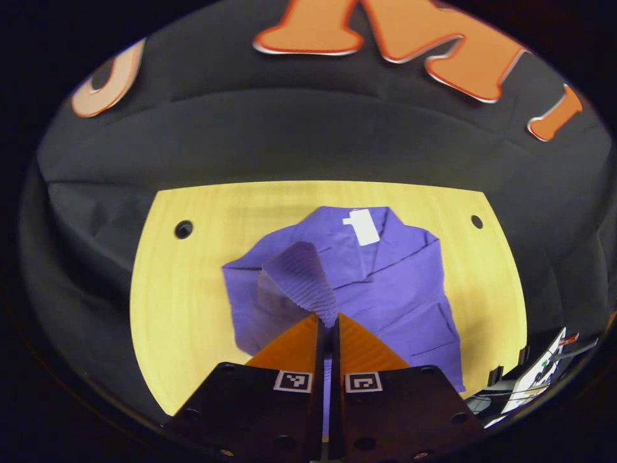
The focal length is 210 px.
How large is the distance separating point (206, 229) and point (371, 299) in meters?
0.430

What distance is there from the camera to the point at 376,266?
428mm

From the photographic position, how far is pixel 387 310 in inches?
14.68

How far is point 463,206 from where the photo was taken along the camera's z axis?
1.774 feet

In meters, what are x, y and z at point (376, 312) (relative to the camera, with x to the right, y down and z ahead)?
(0.135, 0.188, 0.370)

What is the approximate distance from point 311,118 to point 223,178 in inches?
12.49

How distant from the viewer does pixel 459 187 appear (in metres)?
0.561

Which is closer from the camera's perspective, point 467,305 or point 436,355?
point 436,355

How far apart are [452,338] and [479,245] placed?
13.11 inches

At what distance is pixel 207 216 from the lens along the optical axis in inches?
19.55

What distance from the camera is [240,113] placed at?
28.2 cm

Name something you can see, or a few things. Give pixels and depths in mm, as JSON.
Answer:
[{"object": "small white tag", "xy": [360, 227], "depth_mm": 478}, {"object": "table", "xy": [186, 296], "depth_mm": 383}, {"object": "purple garment", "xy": [378, 282], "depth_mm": 407}]

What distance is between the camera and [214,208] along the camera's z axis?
0.510 m

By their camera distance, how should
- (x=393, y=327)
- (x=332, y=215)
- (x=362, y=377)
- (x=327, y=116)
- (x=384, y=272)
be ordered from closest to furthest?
(x=362, y=377), (x=327, y=116), (x=393, y=327), (x=384, y=272), (x=332, y=215)

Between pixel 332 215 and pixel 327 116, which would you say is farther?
pixel 332 215

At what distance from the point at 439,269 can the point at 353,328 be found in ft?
1.350

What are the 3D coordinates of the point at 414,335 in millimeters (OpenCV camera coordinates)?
(221, 253, 341)

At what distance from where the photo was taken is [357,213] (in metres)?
0.497
